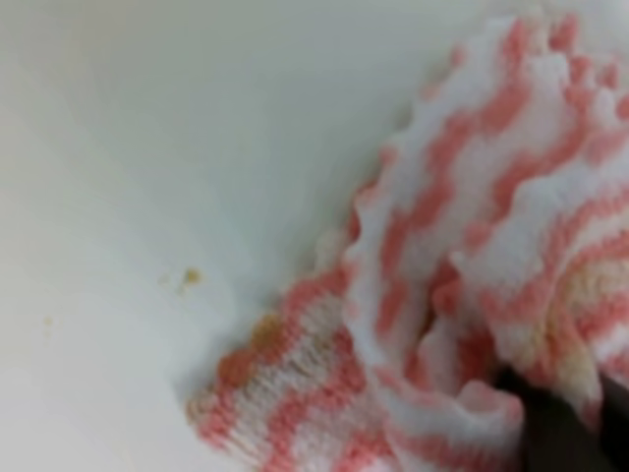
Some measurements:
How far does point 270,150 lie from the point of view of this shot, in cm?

It's 13.3cm away.

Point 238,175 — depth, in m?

The depth is 0.133m.

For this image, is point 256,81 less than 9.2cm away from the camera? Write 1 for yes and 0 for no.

0

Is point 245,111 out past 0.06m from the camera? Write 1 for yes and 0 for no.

1

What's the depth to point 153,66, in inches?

The depth is 5.1in.

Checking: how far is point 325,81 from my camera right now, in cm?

It's roughly 13.3cm from the lens.

